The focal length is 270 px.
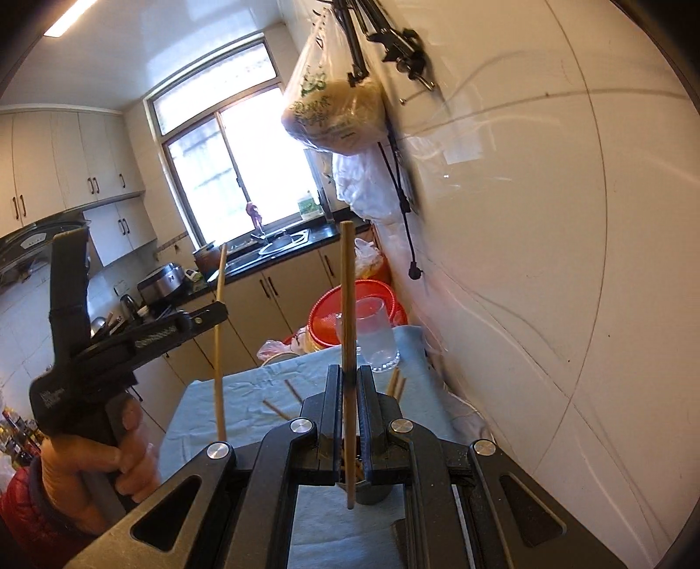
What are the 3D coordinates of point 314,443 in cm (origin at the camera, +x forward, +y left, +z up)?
(7.5, 0.9, -4.4)

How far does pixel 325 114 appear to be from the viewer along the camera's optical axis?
1.451 feet

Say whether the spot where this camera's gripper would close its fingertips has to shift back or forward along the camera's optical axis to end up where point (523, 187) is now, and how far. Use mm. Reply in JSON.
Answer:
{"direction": "forward", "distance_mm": 75}

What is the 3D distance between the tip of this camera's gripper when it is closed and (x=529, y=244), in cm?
24.2

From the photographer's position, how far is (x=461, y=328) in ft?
1.807

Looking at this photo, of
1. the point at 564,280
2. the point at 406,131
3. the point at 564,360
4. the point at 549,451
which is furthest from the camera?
the point at 406,131

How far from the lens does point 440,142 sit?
1.086ft

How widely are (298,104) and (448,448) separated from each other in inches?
23.30

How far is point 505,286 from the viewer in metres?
0.315

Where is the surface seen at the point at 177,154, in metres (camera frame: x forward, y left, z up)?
(1.706, 1.429, 1.272)

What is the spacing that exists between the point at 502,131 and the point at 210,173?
88.75 inches

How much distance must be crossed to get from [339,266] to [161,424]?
1405 millimetres

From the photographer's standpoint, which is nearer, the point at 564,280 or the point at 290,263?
the point at 564,280

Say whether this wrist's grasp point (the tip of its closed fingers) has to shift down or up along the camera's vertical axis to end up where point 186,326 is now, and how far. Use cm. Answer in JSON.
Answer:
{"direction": "up", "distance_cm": 2.1}

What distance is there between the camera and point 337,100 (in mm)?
416

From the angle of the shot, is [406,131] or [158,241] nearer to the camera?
[406,131]

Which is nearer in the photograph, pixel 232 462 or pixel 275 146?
pixel 232 462

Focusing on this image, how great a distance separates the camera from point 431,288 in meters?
0.710

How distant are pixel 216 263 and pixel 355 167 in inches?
62.79

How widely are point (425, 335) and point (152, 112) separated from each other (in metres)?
2.721

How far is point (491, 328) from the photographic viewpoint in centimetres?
39.7

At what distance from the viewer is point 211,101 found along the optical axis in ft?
5.034

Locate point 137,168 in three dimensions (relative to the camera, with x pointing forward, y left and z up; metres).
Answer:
(1.559, 1.764, 1.148)

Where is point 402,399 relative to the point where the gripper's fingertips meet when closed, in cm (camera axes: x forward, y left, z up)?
(36.5, -11.3, -15.2)

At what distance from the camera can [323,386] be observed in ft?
1.964

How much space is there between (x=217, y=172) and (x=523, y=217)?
7.373ft

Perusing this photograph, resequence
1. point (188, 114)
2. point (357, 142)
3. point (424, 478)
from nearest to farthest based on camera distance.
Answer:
point (424, 478)
point (357, 142)
point (188, 114)
